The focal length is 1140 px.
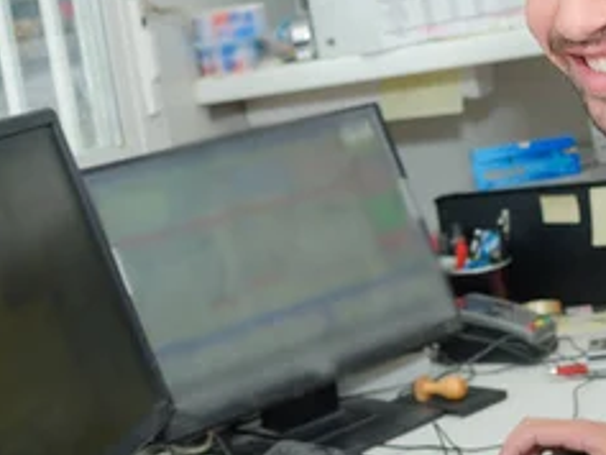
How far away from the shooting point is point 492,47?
1.66 meters

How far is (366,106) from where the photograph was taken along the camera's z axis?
5.06 feet

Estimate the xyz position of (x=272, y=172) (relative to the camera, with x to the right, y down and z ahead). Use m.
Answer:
(-0.04, -0.07, 1.44)

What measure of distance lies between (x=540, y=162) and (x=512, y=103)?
0.23m

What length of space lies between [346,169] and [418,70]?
29 cm

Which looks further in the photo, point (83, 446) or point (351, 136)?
point (351, 136)

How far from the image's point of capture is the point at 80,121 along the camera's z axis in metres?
1.64

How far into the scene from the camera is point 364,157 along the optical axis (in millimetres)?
1519

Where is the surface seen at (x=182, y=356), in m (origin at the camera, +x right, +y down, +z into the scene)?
(-0.14, 0.15, 1.31)

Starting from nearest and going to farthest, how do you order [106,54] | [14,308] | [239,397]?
[14,308] → [239,397] → [106,54]

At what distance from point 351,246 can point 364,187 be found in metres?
0.09

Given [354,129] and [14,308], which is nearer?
[14,308]

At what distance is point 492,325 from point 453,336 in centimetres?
6

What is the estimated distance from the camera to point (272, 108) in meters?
1.94

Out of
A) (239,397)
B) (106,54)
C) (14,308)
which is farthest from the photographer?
(106,54)

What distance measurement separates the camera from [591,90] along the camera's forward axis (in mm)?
951

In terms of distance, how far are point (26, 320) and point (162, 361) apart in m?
0.29

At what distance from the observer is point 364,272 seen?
1.47 m

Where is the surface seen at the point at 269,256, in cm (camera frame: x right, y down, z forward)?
(-4, 4, 141)

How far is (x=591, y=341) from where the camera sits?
5.08 ft

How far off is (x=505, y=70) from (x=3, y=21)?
0.91m

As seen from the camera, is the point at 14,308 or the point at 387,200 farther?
the point at 387,200

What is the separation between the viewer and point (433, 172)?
2022 millimetres
